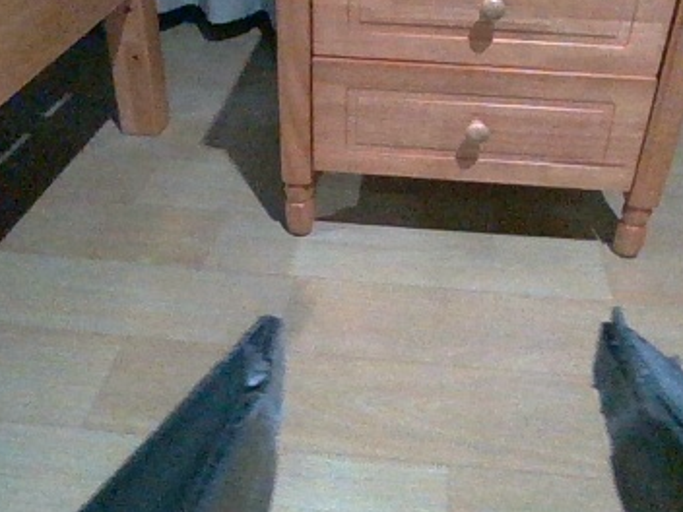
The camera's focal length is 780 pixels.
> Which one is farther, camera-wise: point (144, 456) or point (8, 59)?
point (8, 59)
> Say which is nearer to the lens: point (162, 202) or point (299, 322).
point (299, 322)
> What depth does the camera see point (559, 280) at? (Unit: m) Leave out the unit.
0.91
